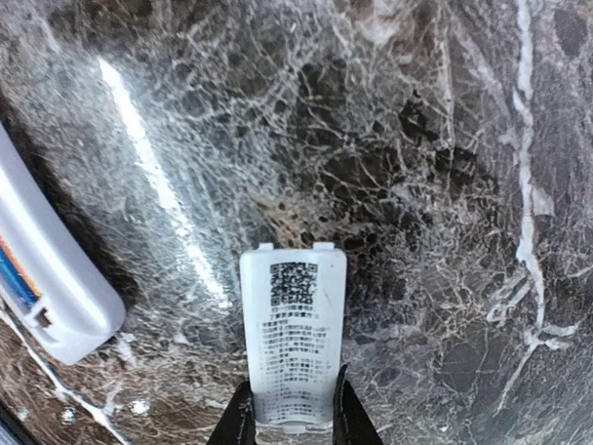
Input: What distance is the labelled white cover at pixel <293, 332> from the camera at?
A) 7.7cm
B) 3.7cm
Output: A
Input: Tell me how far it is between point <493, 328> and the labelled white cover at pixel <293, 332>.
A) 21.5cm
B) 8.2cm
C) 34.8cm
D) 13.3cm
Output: B
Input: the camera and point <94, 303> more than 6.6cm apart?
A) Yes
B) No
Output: A
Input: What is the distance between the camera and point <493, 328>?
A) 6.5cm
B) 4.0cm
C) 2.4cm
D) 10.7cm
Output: D
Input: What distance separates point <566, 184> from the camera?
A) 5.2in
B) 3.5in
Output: B
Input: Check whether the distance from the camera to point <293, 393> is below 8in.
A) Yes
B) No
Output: A
